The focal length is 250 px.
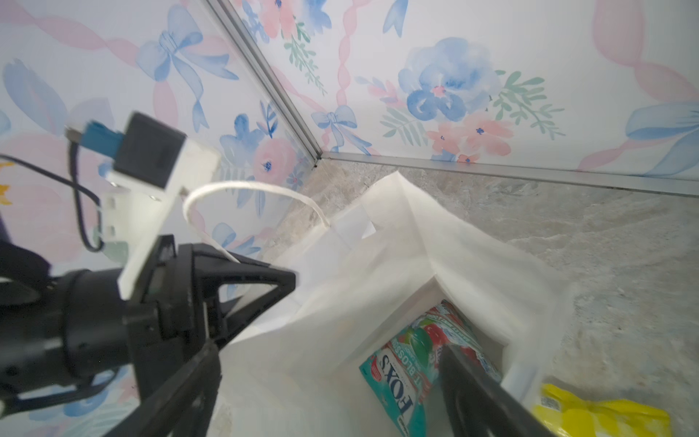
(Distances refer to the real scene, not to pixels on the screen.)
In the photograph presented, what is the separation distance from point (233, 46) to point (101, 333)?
1.947ft

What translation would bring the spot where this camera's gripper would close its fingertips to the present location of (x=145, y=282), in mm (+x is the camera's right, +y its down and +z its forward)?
(-102, -17, 43)

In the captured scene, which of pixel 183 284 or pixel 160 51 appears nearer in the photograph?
pixel 183 284

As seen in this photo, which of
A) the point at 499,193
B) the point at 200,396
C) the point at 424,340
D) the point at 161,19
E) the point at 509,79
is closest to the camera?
the point at 200,396

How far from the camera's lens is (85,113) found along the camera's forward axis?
39.4cm

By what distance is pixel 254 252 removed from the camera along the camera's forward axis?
0.691 meters

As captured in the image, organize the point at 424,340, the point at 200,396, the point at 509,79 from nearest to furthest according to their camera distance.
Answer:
the point at 200,396 → the point at 424,340 → the point at 509,79

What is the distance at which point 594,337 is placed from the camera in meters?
0.281

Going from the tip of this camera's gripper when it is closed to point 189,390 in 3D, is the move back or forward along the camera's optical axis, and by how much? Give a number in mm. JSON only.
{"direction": "back", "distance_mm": 24}

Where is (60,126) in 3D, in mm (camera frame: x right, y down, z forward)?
(-415, -134, 376)

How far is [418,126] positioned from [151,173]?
1.571 ft

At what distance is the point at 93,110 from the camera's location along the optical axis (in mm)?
400

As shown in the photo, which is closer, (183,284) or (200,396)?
(200,396)

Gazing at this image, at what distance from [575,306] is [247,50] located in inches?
27.94

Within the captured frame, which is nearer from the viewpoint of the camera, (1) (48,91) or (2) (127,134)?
(2) (127,134)

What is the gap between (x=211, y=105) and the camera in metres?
0.537

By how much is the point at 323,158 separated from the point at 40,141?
0.556 meters

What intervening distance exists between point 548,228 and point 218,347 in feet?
1.451

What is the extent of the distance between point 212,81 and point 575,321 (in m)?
0.717

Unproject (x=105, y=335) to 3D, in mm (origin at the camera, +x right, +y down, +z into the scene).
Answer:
(-123, 60, 133)

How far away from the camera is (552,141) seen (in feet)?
1.250

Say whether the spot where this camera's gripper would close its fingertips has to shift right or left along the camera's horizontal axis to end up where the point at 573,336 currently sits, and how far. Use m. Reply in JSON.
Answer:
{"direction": "right", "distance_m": 0.288}

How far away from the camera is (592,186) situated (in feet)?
1.176

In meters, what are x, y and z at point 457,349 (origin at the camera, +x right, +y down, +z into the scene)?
(0.045, 0.044, 0.087)

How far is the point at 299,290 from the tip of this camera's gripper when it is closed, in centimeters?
12.4

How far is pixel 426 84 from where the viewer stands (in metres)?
0.420

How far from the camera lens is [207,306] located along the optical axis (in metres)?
0.162
